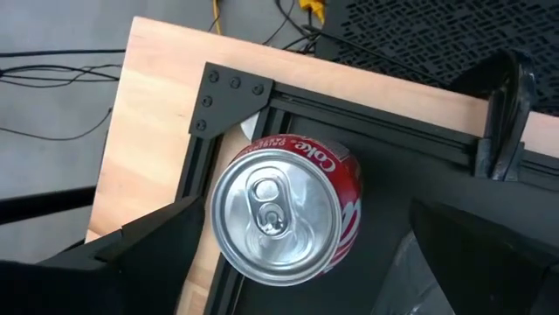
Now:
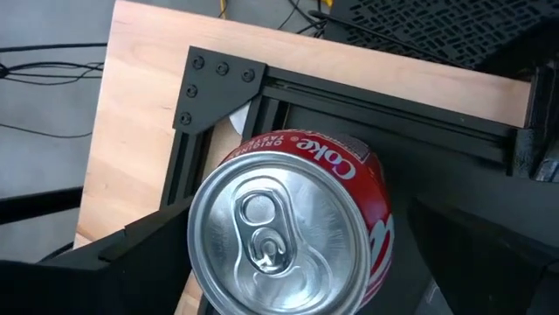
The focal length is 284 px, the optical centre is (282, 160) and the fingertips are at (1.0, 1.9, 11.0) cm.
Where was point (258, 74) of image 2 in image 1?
[267, 89]
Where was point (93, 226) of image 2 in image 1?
[105, 222]
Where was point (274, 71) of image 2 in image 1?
[280, 86]
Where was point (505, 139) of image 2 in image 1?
[469, 146]
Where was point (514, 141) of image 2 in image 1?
[476, 148]
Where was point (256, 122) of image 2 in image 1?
[264, 129]
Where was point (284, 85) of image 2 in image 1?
[289, 98]
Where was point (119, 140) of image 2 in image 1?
[134, 144]
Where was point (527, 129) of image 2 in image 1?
[485, 139]
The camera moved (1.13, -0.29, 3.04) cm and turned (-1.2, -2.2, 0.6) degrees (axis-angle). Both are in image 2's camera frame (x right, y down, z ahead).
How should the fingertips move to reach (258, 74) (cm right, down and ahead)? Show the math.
In image 1: (267, 89)
Lens distortion: small
Without the rotation = (267, 89) rotated by (1.2, 2.2, -0.6) degrees = (277, 83)
Disparity in x = 277 - 258 = 19 px
Pixels from centre = 277 - 282 = -5 px
Depth = (focal length * move right - pixels from centre * move ahead) / disparity = (284 * 1.13 - (-5) * 3.04) / 19 = (320.92 - (-15.2)) / 19 = 336.12 / 19 = 17.7 cm
Right of the camera = (x - centre x) * depth / focal length = (258 - 282) * 17.7 / 284 = -1.5 cm
Down from the camera = (y - centre y) * depth / focal length = (74 - 160) * 17.7 / 284 = -5.4 cm
From the fingertips = (right, down, depth) - fingertips = (-1.5, -5.4, 17.7) - (1.0, 1.9, 11.0) = (-2.5, -7.3, 6.7) cm
Between the fingers? no
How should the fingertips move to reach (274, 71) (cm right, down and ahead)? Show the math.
In image 1: (280, 86)
Lens distortion: small
Without the rotation = (280, 86) rotated by (1.2, 2.2, -0.6) degrees = (290, 80)
Disparity in x = 290 - 274 = 16 px
Pixels from centre = 290 - 282 = 8 px
Depth = (focal length * move right - pixels from centre * move ahead) / disparity = (284 * 1.13 - 8 * 3.04) / 16 = (320.92 - 24.32) / 16 = 296.6 / 16 = 18.5 cm
Right of the camera = (x - centre x) * depth / focal length = (274 - 282) * 18.5 / 284 = -0.5 cm
Down from the camera = (y - centre y) * depth / focal length = (71 - 160) * 18.5 / 284 = -5.8 cm
From the fingertips = (right, down, depth) - fingertips = (-0.5, -5.8, 18.5) - (1.0, 1.9, 11.0) = (-1.5, -7.7, 7.5) cm
Between the fingers? no
